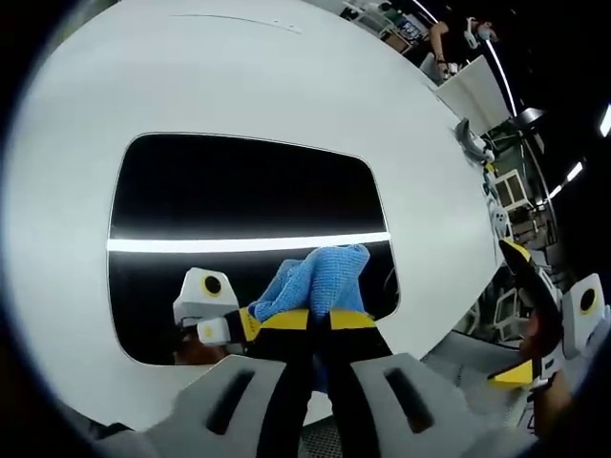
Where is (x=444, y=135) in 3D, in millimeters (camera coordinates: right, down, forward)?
(393, -276, 470)

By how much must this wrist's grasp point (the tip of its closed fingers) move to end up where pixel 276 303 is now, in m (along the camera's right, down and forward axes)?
(-0.019, -0.006, -0.014)

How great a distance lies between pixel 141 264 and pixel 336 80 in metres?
0.345

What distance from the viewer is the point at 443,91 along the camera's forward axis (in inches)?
26.30

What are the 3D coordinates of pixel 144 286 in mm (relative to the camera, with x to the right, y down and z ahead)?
(-105, 37, 89)

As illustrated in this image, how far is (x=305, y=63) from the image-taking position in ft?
0.804

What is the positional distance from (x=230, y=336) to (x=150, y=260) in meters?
0.069

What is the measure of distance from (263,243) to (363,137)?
0.614 ft

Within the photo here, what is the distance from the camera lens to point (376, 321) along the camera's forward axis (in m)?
0.160

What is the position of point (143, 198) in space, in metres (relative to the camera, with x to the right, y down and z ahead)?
(-0.115, -0.019, 0.100)

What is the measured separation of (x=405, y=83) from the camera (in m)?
0.489

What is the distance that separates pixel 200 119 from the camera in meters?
0.138

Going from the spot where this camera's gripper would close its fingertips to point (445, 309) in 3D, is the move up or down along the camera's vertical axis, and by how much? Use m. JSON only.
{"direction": "down", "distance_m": 0.064}

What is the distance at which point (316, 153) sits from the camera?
0.182 meters

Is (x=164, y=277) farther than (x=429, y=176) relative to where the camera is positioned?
No

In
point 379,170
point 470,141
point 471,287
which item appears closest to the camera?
point 379,170

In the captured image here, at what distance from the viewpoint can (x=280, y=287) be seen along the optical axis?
0.398ft

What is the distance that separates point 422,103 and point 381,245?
577 mm

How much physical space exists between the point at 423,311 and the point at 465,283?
155mm

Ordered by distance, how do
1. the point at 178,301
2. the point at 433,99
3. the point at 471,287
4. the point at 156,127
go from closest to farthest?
the point at 178,301
the point at 156,127
the point at 471,287
the point at 433,99

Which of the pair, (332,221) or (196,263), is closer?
(196,263)

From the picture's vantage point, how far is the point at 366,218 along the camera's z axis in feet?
0.609

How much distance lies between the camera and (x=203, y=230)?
0.382ft

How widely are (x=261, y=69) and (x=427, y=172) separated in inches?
11.91

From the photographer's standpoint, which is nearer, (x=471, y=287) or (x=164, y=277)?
(x=164, y=277)

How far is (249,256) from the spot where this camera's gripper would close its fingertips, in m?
0.051

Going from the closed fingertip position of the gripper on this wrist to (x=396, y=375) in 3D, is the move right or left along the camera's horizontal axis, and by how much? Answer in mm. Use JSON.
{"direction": "right", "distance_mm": 31}
